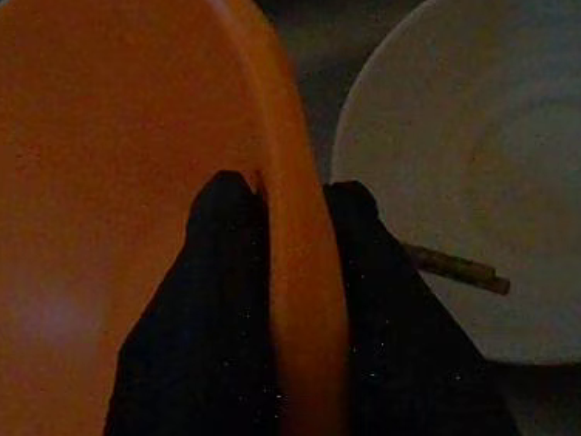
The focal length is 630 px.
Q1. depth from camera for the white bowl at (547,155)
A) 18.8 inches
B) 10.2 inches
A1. B

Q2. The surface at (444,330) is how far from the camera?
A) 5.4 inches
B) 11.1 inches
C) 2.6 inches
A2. C

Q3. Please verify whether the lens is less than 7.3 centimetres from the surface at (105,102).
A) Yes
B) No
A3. B

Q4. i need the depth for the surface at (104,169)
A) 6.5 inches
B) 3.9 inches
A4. A

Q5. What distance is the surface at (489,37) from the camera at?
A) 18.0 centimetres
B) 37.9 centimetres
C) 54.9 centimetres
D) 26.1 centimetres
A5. D

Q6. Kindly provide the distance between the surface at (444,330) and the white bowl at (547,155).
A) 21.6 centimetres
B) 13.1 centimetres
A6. A

